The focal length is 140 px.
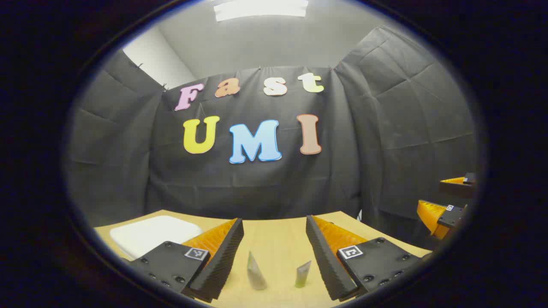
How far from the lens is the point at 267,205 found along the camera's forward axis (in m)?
0.922

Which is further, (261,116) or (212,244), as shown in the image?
(261,116)

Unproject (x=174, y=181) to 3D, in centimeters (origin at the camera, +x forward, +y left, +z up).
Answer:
(92.9, 84.5, -23.0)

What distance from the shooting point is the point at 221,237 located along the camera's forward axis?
0.302 ft

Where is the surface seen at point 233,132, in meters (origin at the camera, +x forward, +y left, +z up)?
(0.956, 0.294, 0.207)

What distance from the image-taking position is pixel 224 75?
0.996 metres

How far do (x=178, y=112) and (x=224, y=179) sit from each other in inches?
32.57

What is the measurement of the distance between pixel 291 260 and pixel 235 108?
3.624 ft

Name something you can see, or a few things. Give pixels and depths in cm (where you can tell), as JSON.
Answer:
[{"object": "smaller green tube", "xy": [303, 274]}, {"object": "grey-green tube", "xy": [256, 273]}, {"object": "white suitcase", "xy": [150, 233]}, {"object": "wooden table", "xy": [278, 239], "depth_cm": 49.3}]

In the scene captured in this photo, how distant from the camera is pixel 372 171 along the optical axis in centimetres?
73.1

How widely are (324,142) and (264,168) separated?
455 millimetres

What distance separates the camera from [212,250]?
6.9 cm

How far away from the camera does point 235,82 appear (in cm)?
99.0

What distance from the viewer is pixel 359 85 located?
0.786m

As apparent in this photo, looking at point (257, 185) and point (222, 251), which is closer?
point (222, 251)

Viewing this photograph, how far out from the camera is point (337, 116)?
2.785ft

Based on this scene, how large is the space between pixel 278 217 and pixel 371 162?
780 millimetres
